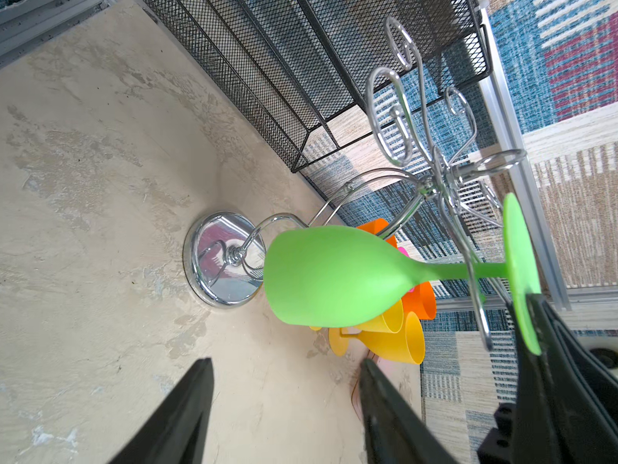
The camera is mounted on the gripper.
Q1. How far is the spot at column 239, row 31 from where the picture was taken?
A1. 42.1 cm

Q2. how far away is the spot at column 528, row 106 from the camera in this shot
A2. 46.2 cm

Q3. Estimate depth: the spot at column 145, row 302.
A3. 30.9 cm

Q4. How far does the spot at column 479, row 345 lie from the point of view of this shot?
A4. 87.1 cm

